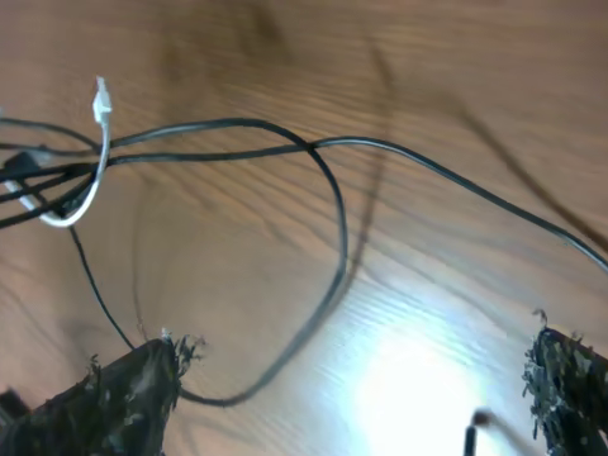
From where this photo was taken, how far away is the table at (357, 379)? Report lengths in cm. Answer in a sentence. The distance from the camera to the table at (357, 379) is 30.1 centimetres.
Could you figure out which of the surface at (447, 326) and the surface at (240, 333) is farther away? Answer in a sentence. Between the surface at (447, 326) and the surface at (240, 333), the more distant from the lens is the surface at (240, 333).
How far do you reckon the surface at (252, 304) is from the table at (357, 379)? Report lengths in cm. Answer in a sentence. The distance separating the surface at (252, 304) and the table at (357, 379) is roughly 10.8 centimetres.
Depth check: which is nearer the camera, the surface at (399, 407) or the surface at (252, 304)? Answer in a sentence. The nearer to the camera, of the surface at (399, 407) and the surface at (252, 304), is the surface at (399, 407).
How far does the camera sit from the surface at (449, 213)? Report lengths in cm. Answer in a sentence. The surface at (449, 213) has a depth from the camera of 25.2 centimetres.
How far away does the surface at (595, 51) sit from the point where this was shot? Report lengths in cm. Answer in a sentence. The camera depth at the surface at (595, 51) is 20.1 centimetres.
Work out how far the surface at (316, 205) is from the camera's viewpoint. Report lengths in cm. Answer in a sentence. The distance from the camera to the surface at (316, 205) comes out to 30.8 centimetres.
